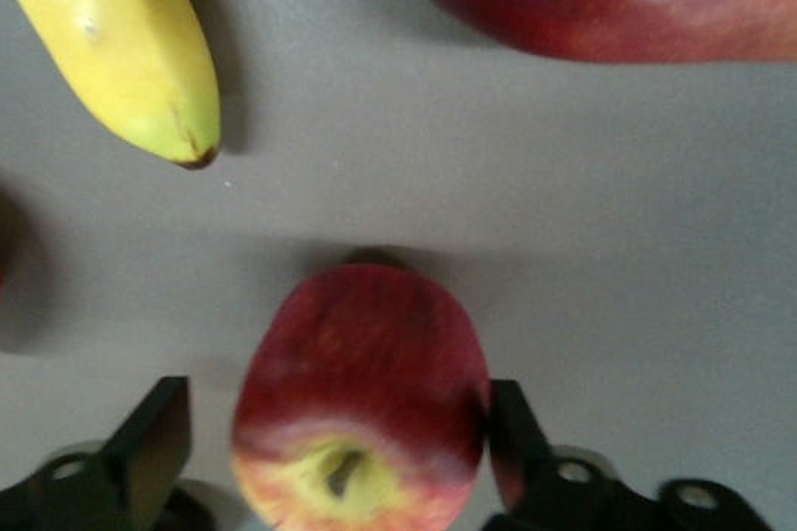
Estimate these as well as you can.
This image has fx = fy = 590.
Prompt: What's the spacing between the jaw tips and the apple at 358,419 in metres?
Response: 0.035

